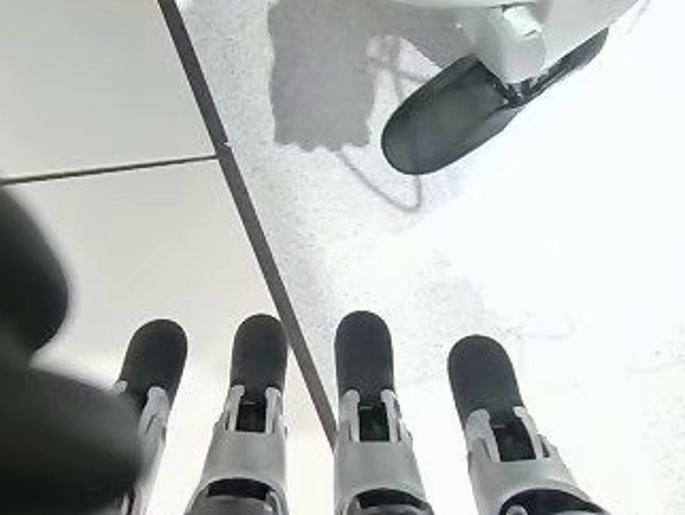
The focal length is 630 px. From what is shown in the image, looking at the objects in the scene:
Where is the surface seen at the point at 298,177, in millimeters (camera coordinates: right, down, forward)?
(-39, -68, 558)

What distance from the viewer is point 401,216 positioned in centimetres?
56.1

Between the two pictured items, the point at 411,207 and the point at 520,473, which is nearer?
the point at 520,473

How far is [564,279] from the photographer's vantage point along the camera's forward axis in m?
0.557

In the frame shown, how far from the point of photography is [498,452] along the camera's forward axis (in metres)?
0.100

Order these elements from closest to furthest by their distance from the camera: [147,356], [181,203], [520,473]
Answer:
[520,473], [147,356], [181,203]

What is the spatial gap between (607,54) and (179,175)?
13.06 inches

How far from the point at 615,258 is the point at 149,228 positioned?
0.379m

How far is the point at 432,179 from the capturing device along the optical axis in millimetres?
556

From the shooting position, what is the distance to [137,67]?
418mm

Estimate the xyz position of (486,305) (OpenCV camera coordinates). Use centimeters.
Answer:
(12.1, 4.2, 56.6)

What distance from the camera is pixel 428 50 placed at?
53.7 centimetres

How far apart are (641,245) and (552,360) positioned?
0.372ft

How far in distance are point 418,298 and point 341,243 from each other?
0.272 ft

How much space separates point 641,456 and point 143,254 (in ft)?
1.514

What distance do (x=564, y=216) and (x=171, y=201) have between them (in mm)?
322

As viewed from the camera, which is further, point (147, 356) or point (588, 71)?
point (588, 71)

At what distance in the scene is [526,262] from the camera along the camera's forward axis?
558mm

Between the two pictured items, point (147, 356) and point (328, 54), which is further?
point (328, 54)

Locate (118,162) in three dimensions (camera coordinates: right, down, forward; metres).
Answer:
(-0.128, -0.054, 0.358)

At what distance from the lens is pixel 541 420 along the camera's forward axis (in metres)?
0.573

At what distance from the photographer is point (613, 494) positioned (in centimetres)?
57.1

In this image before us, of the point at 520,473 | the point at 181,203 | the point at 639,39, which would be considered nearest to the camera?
the point at 520,473
